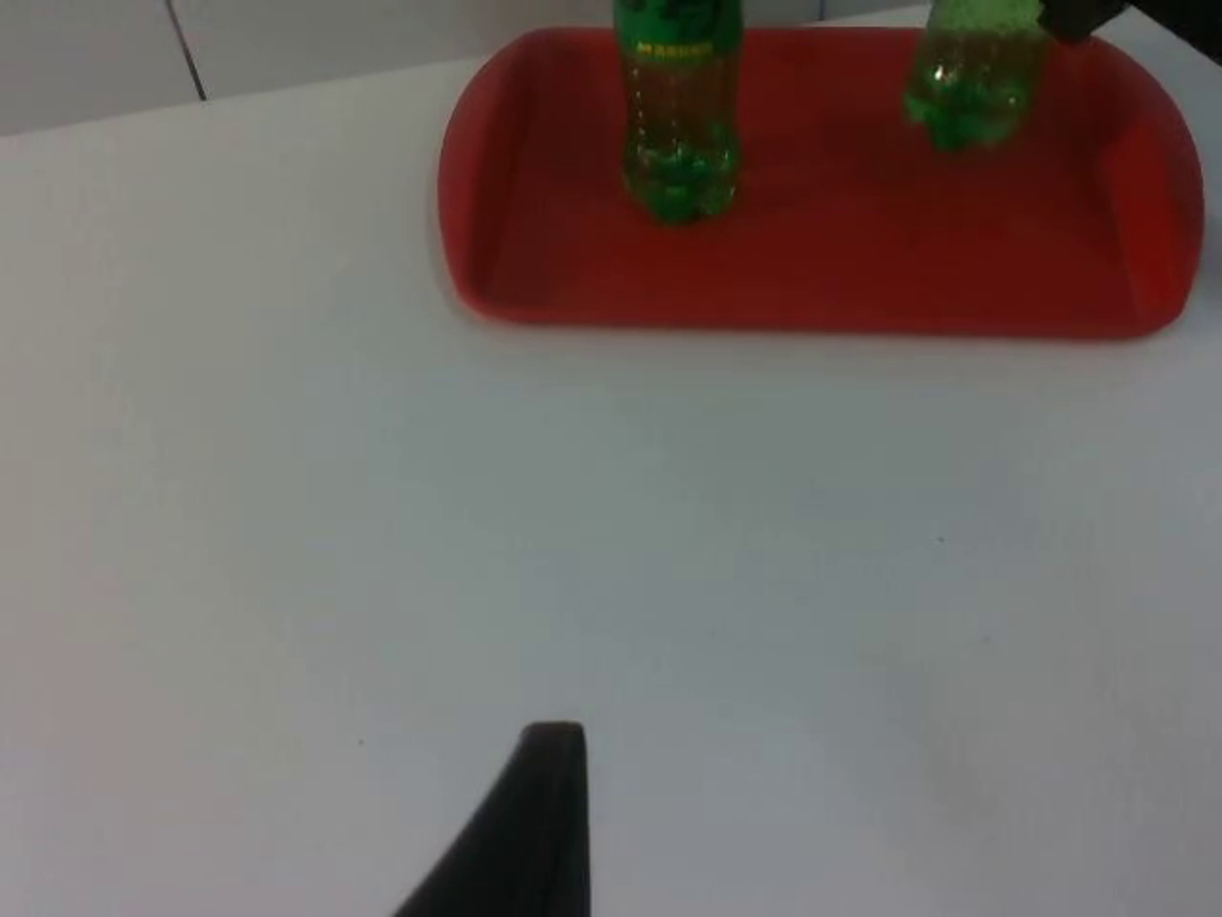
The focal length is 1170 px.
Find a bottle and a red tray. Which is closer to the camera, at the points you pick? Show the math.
Bottle: at (680, 46), depth ≈ 53.7 cm
Red tray: at (1062, 234), depth ≈ 60.1 cm
Depths: 53.7 < 60.1
Answer: bottle
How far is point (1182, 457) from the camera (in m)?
0.512
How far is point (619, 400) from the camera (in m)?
0.546
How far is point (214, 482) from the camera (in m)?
0.523
